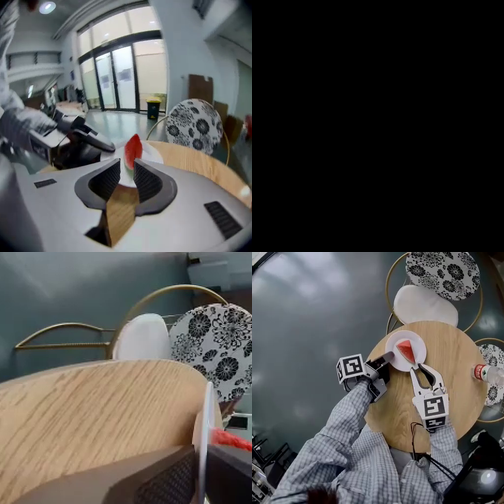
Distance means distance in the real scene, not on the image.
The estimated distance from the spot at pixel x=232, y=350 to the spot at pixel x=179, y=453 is 53.1 cm.
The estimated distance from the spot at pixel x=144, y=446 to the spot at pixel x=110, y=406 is 3.3 cm.
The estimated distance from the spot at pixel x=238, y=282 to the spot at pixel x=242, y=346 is 172.2 cm.
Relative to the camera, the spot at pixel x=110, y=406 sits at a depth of 7.0 cm.
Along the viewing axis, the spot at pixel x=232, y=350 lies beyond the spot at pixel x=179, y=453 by 38.5 cm.
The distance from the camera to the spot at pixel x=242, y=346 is 45.5 cm.
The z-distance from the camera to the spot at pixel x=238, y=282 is 145.0 cm.
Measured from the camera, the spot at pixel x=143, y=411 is 8.6 cm away.
